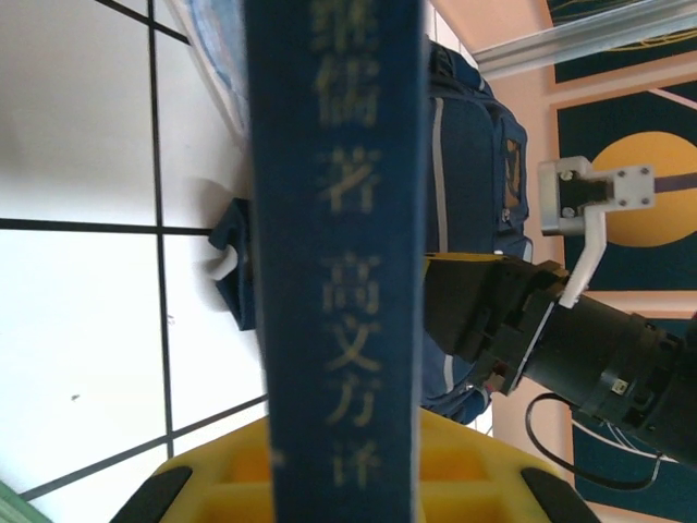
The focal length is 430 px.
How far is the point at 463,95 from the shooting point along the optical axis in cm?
35.2

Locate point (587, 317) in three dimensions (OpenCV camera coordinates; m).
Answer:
(0.127, 0.028, 0.226)

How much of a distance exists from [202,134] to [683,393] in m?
0.27

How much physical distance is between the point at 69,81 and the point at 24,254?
0.07 meters

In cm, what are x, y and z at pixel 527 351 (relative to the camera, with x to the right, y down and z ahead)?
(9.4, 4.5, 22.3)

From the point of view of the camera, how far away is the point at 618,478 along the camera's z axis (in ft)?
2.24

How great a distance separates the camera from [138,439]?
19.3 centimetres

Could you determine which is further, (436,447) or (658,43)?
(658,43)

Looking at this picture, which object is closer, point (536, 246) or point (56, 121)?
point (56, 121)

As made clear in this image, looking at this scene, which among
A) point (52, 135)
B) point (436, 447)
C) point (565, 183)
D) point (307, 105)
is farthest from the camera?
point (565, 183)

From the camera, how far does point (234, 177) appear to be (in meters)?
0.25

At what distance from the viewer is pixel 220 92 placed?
236 millimetres

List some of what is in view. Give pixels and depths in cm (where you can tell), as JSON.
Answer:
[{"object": "backpack", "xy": [472, 165]}, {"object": "book", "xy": [337, 219], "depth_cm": 4.3}]

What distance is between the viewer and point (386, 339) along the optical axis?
4.5 cm

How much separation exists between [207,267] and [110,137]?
0.08m

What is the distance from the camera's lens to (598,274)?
69.2cm

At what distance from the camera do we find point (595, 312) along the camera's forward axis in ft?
0.75

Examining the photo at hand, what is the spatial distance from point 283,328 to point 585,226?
0.22 m
